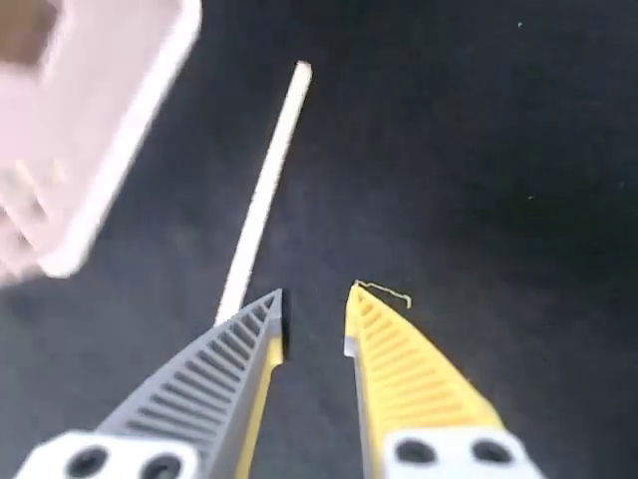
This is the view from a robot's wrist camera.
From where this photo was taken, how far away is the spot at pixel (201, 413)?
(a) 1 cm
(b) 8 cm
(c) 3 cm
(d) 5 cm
b
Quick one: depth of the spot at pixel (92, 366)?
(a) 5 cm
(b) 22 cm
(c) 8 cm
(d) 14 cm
b
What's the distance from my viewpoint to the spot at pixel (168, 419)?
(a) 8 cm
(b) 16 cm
a
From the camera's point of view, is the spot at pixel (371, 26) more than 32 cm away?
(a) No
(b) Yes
a
